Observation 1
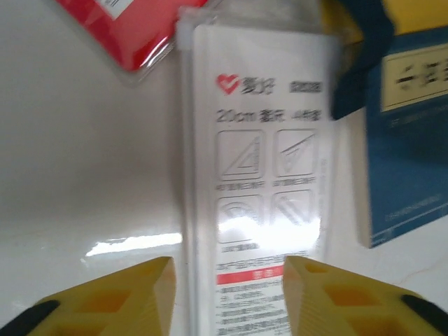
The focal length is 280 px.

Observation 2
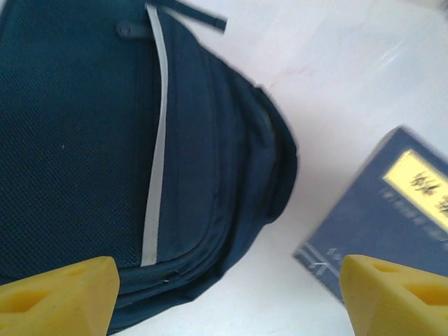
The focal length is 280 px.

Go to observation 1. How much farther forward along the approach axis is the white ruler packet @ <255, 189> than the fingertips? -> 0.056 meters
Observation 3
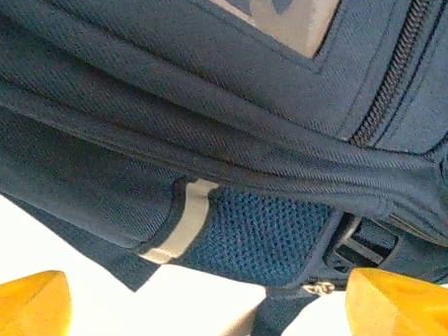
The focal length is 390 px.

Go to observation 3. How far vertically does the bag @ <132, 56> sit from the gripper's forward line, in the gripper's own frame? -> up: 0.048 meters
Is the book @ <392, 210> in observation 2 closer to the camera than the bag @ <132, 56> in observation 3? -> no
